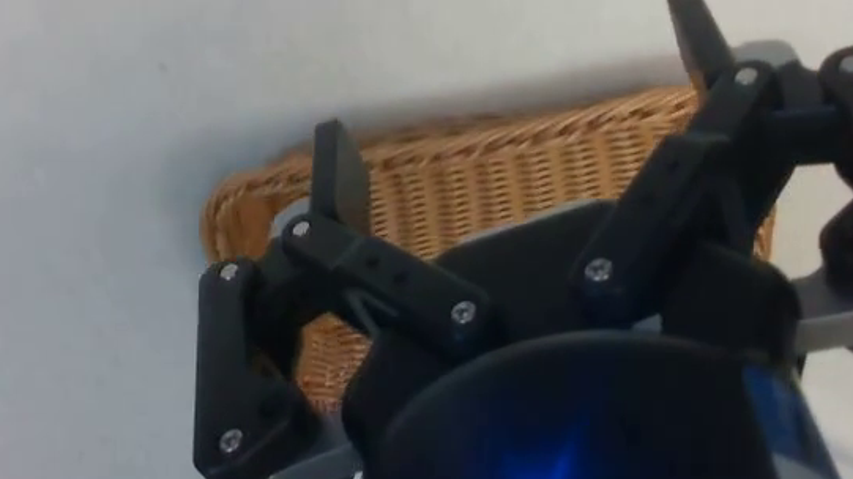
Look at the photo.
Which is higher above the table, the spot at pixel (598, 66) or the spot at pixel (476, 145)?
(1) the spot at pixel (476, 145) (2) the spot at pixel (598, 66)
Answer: (1) the spot at pixel (476, 145)
